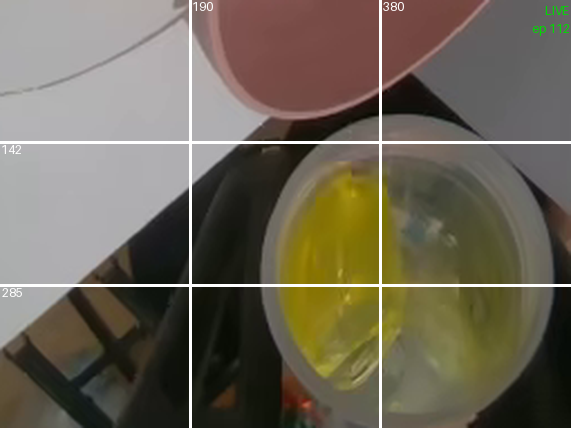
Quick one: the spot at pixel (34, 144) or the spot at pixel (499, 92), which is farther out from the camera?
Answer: The spot at pixel (499, 92)
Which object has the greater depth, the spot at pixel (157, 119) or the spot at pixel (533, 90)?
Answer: The spot at pixel (533, 90)
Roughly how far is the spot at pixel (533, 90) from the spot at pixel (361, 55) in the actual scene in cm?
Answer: 36.4 centimeters
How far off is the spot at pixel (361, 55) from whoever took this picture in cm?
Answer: 24.7 centimeters
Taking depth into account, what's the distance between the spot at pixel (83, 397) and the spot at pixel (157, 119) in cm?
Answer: 67.7 centimeters
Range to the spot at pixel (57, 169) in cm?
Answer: 29.3 centimeters
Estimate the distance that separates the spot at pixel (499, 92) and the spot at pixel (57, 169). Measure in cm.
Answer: 43.9 centimeters
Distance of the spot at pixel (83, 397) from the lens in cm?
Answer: 90.6 centimeters
